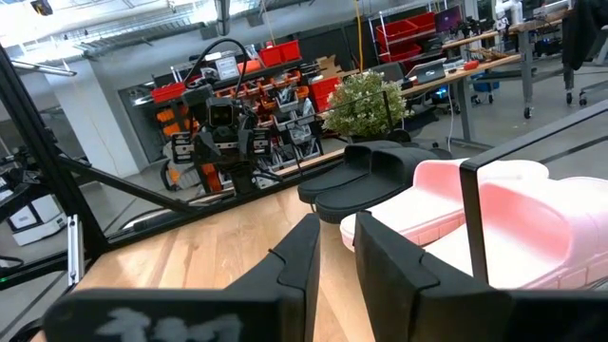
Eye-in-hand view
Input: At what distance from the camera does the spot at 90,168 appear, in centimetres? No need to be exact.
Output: About 67 cm.
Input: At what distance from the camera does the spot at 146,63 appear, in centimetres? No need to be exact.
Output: About 518 cm.
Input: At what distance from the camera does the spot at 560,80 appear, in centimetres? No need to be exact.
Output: About 370 cm.
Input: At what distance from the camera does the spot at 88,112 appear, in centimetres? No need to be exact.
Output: About 514 cm.
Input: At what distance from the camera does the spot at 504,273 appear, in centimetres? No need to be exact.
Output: About 22 cm.
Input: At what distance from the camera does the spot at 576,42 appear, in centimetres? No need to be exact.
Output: About 312 cm.
